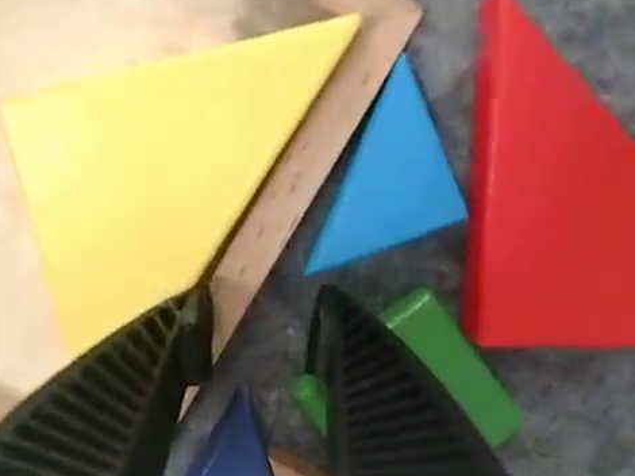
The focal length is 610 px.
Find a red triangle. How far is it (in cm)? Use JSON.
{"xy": [566, 206], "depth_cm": 11.3}
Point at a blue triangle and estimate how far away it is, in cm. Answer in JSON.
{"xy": [399, 194], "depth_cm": 11.7}
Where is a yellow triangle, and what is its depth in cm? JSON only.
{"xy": [143, 162], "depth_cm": 11.7}
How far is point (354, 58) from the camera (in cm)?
11.6
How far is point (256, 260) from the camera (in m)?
0.12
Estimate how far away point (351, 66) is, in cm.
11.6
